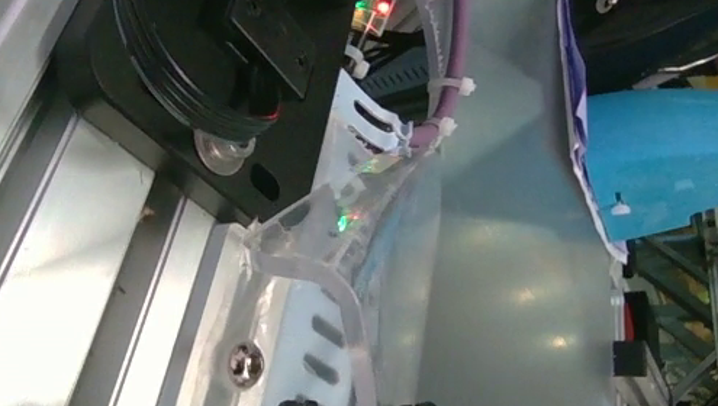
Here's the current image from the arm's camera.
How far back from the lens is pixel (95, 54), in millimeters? 112 millimeters
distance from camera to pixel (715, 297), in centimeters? 295 centimeters
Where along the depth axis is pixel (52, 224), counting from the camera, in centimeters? 11 centimeters
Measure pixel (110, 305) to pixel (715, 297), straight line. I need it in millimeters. 3339 millimeters
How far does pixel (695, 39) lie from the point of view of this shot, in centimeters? 51 centimeters
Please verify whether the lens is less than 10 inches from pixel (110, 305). yes
